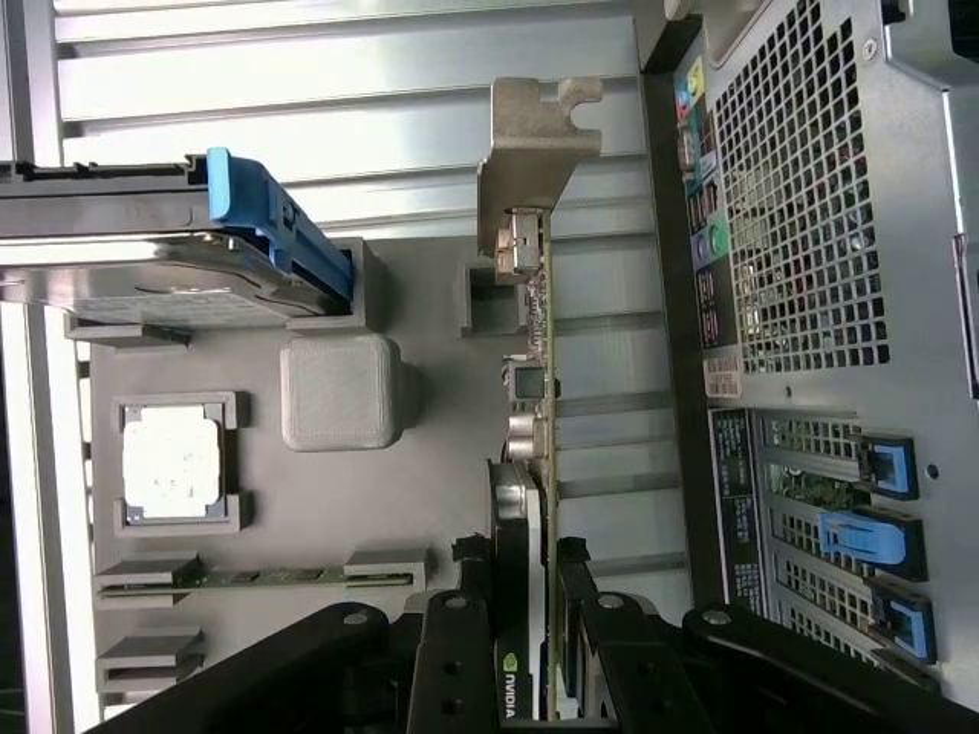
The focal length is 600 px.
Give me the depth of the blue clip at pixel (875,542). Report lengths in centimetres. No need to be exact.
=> The camera is 16 cm from the blue clip at pixel (875,542).
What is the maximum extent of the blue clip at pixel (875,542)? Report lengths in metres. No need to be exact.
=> around 0.02 m
